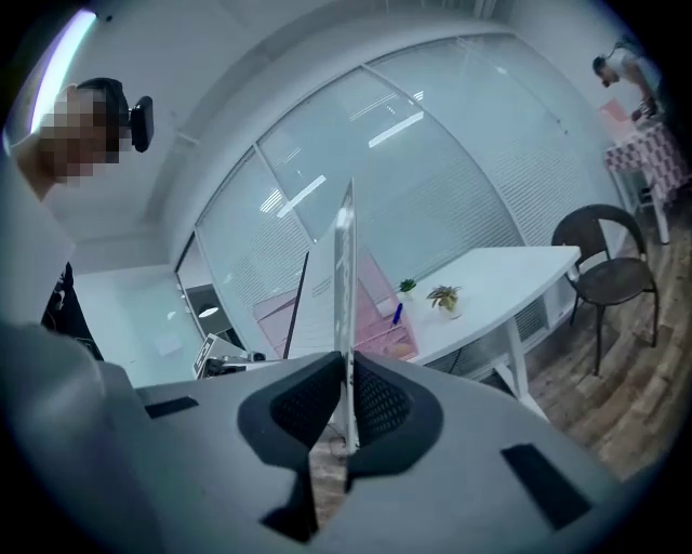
What distance separates pixel (281, 212) from the camera? In centimetres, please.
104.0 cm
Which object, pixel (292, 201) or pixel (479, 258), has more distance to the camera?
pixel (292, 201)
Give the depth of pixel (256, 170) relative to the camera. In centimetres, please.
107.4 cm
